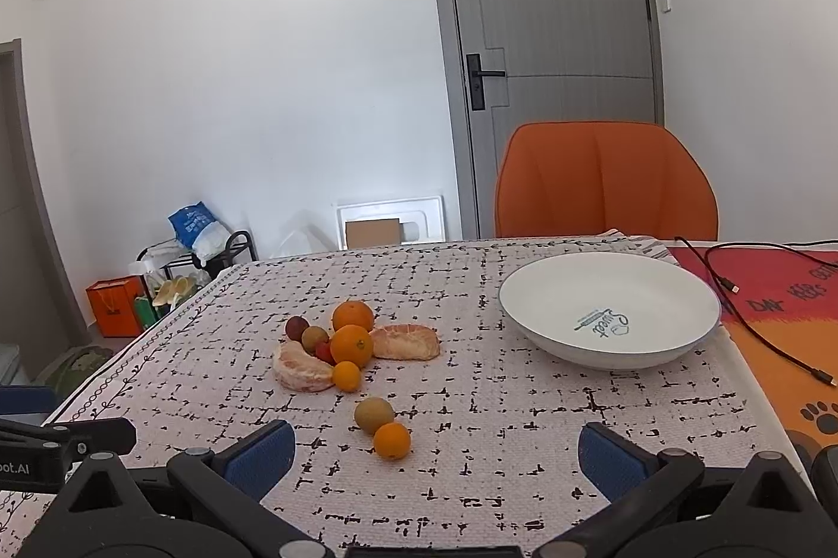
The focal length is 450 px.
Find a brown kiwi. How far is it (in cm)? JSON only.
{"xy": [374, 414], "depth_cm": 30.2}
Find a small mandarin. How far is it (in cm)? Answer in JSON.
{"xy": [392, 441], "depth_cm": 27.8}
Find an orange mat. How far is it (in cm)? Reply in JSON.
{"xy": [803, 383], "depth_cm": 28.2}
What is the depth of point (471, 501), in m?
0.24
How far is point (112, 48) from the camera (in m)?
1.56
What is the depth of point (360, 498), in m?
0.25
